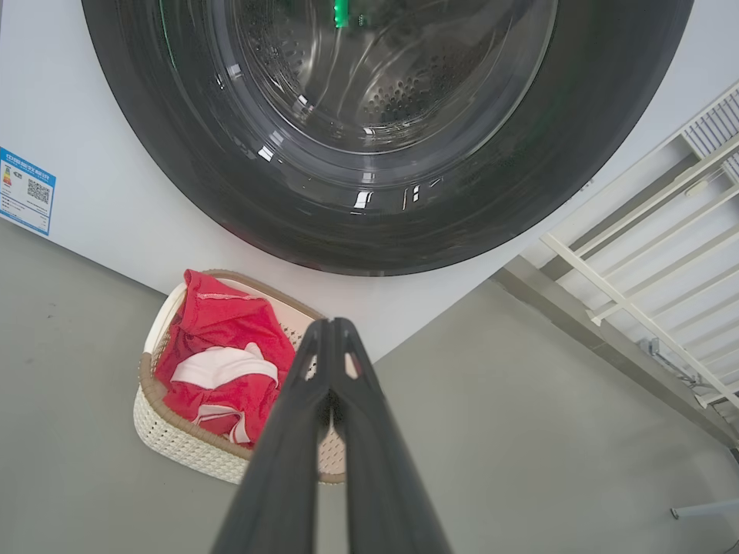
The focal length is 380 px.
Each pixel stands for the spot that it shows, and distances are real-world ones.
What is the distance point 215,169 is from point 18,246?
0.353 meters

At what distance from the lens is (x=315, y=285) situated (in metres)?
0.540

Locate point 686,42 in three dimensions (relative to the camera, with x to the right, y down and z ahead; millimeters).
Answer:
(287, -213, 358)

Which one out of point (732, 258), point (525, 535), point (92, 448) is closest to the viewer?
point (92, 448)

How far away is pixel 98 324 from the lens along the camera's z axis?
486 millimetres

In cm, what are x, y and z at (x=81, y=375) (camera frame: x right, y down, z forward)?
(-36.5, 12.6, 43.4)

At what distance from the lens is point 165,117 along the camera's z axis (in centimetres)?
35.4

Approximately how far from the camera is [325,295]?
554 mm

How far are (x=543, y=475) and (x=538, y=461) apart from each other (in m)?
0.035

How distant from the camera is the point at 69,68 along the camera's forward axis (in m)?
0.352

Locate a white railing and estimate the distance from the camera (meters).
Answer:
(707, 231), 1.639 meters

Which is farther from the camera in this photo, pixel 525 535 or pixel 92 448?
pixel 525 535

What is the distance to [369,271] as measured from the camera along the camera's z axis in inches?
18.51

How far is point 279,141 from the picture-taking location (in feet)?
1.413

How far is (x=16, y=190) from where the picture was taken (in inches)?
17.31

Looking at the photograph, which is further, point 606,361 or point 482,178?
point 606,361

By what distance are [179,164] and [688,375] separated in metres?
2.763

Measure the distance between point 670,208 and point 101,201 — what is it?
195.0 centimetres

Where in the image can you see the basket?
(176, 445)
